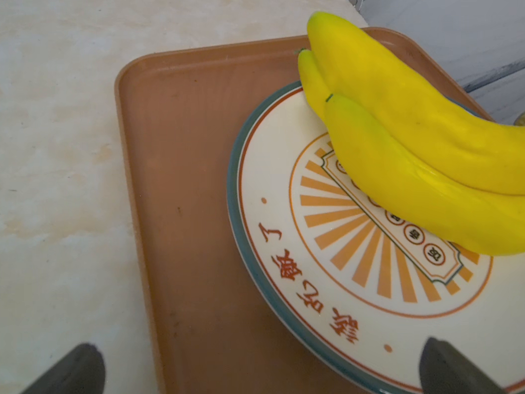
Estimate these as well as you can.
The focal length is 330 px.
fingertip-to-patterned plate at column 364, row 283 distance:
86 mm.
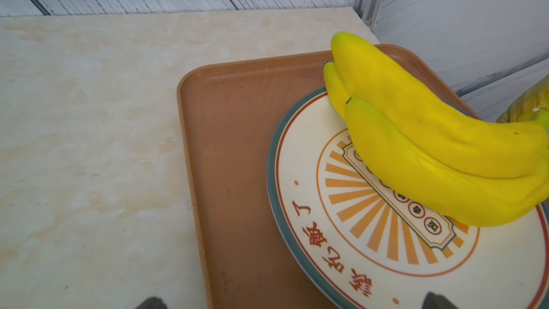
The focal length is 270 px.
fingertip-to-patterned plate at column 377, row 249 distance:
86 mm.
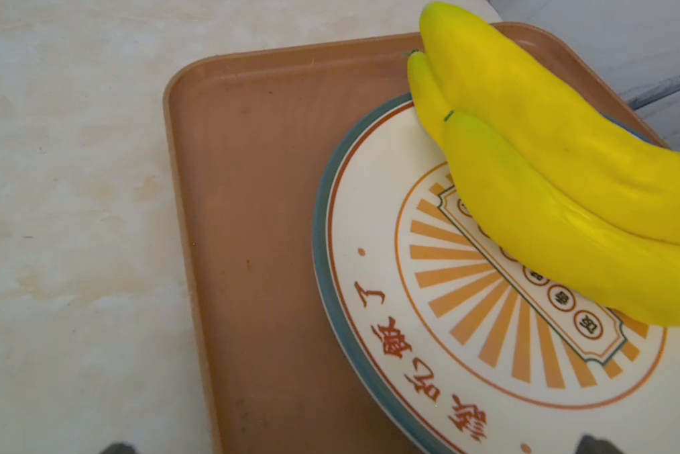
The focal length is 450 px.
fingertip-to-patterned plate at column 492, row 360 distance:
89 mm.
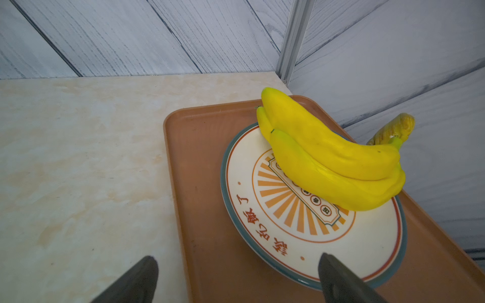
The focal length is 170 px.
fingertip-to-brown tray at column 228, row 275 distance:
65 mm.
